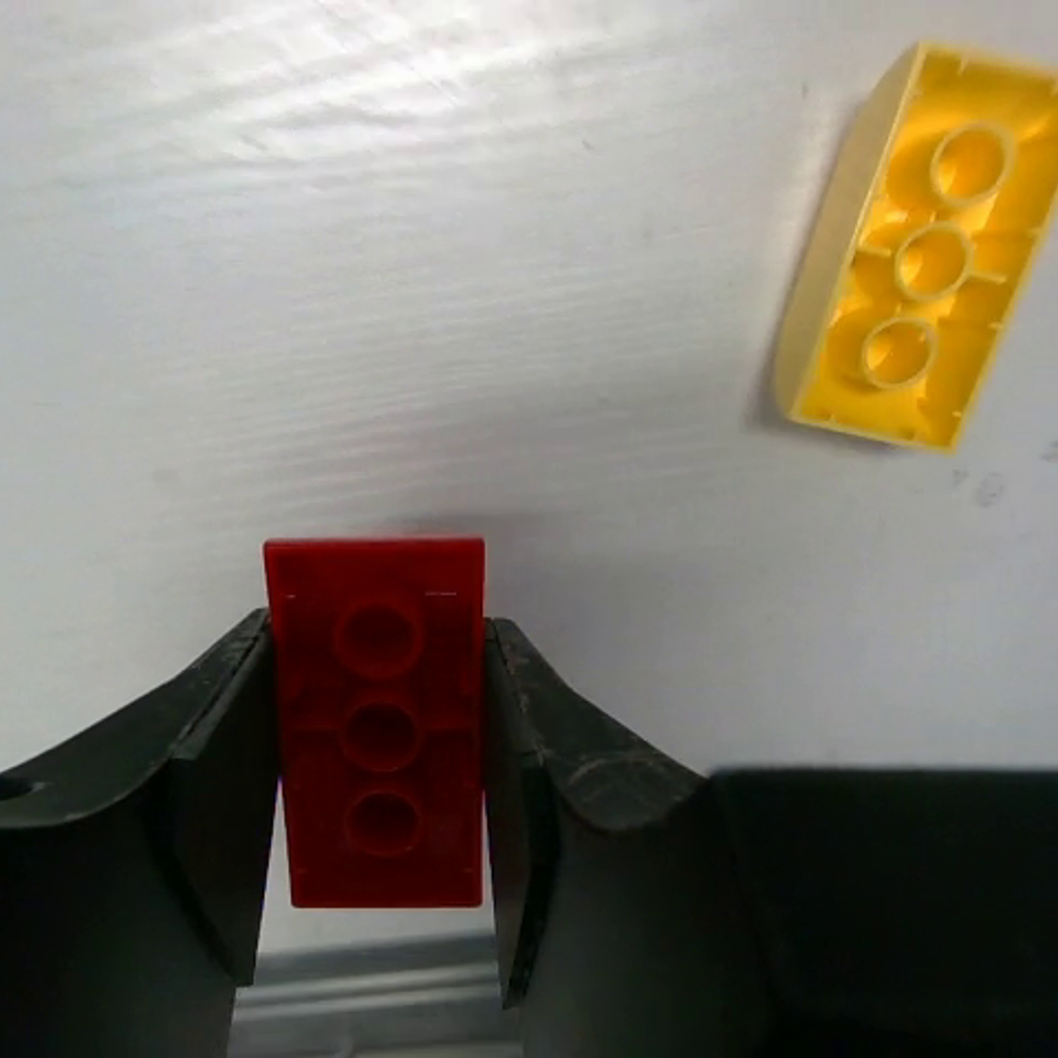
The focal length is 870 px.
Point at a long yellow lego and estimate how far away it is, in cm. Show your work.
Location: (964, 144)
Endpoints: (826, 200), (1019, 281)
Apparent span = sqrt((1019 - 826)^2 + (281 - 200)^2) = 209 px
Actual span: about 3.4 cm
Depth = focal length * actual span / apparent span = 870 * 3.4 / 209 = 14.2 cm
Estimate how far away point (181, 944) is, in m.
0.08
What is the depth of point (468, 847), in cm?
13.7
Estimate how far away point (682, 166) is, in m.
0.16
